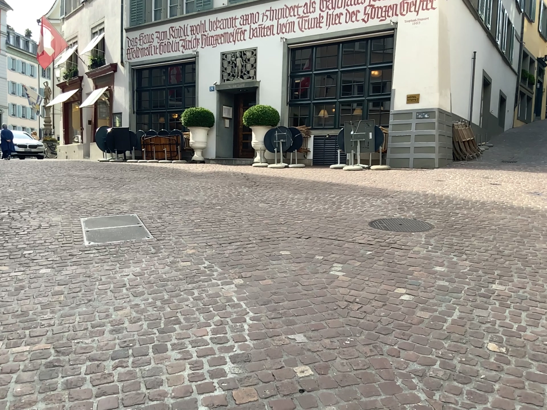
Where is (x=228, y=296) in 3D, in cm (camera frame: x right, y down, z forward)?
(-29, 65, 324)

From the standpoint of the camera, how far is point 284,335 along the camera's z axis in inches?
106

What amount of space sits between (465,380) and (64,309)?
2.44 m

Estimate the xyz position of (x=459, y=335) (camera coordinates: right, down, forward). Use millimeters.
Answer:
(1117, 763, 2672)

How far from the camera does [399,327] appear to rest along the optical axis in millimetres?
2795

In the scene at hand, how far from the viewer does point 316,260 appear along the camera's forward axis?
4082 mm

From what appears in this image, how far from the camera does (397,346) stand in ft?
8.41

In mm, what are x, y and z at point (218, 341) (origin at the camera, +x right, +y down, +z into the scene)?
(-292, 779, 2600)

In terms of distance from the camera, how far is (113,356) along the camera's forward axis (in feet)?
7.97

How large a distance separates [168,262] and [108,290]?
744 mm

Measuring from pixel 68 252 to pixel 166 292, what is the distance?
61.5 inches

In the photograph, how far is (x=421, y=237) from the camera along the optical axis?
15.8 ft

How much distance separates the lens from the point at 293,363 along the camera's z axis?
2389 millimetres

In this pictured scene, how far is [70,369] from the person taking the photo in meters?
2.30

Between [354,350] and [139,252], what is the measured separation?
2.55 metres

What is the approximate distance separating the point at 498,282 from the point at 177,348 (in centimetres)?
246

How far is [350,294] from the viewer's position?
330 cm
